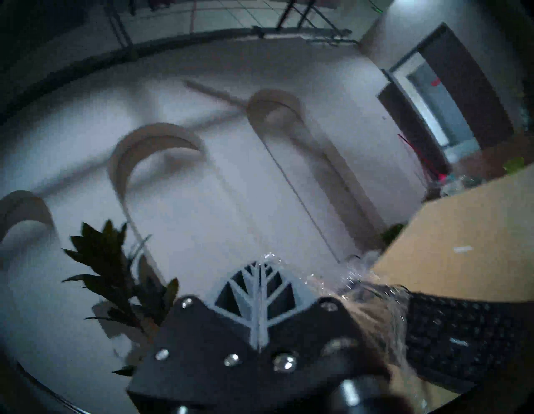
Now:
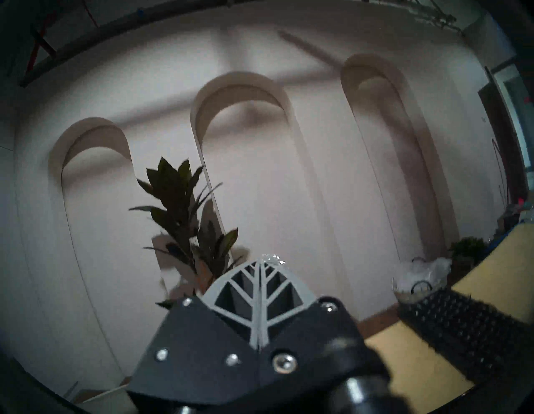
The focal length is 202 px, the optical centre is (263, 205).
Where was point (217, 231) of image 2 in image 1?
[157, 285]
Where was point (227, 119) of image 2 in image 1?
[147, 171]
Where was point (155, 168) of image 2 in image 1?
[79, 234]
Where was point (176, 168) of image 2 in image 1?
[100, 230]
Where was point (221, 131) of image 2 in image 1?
[143, 183]
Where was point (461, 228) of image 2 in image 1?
[386, 219]
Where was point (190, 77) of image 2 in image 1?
[102, 136]
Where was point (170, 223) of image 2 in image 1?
[106, 288]
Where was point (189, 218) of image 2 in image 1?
[125, 278]
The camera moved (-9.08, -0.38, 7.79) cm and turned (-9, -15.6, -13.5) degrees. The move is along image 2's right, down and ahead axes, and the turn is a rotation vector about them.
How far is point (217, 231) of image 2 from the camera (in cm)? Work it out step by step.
Same point in image 1: (157, 285)
Lens distortion: too large to triangulate
Depth by eye: about 141.8 cm
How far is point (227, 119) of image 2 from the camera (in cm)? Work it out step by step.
Same point in image 1: (147, 171)
Lens distortion: too large to triangulate
Depth by eye: about 168.5 cm
